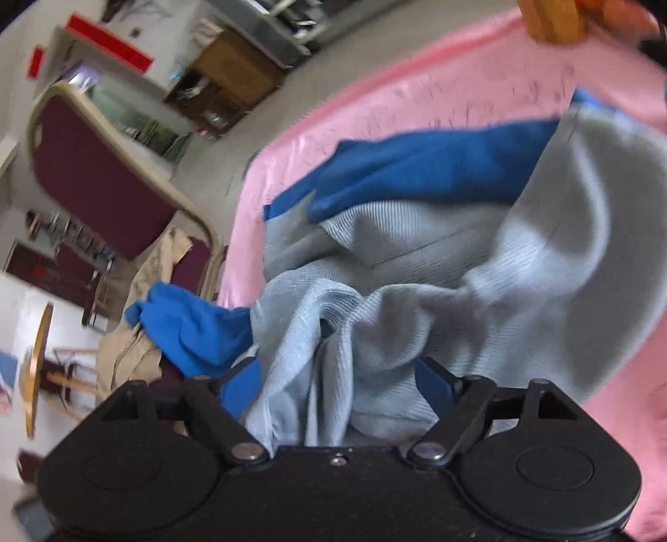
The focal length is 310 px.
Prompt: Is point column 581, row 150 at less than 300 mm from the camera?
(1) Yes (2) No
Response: 1

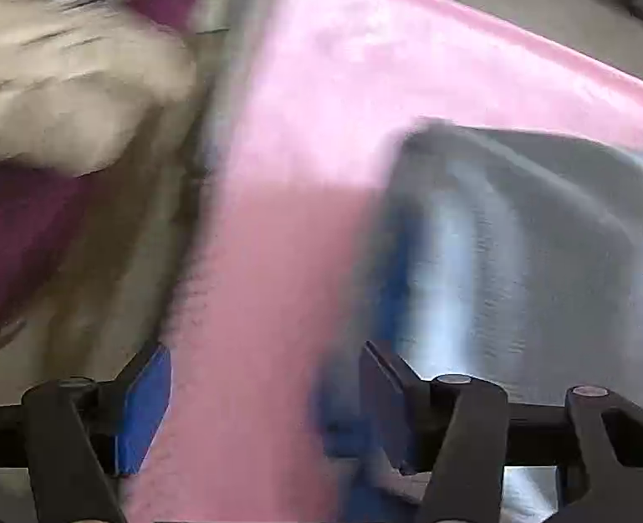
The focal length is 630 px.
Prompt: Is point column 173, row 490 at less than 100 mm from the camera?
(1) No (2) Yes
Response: 1

